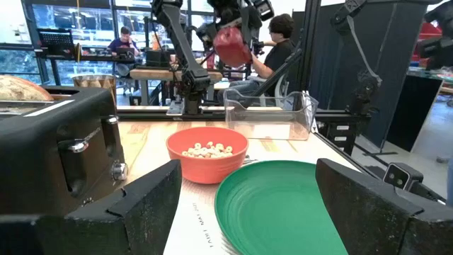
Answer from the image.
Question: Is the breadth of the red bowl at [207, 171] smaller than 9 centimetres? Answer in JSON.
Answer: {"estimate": false}

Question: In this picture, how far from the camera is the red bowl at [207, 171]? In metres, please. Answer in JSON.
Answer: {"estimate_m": 0.367}

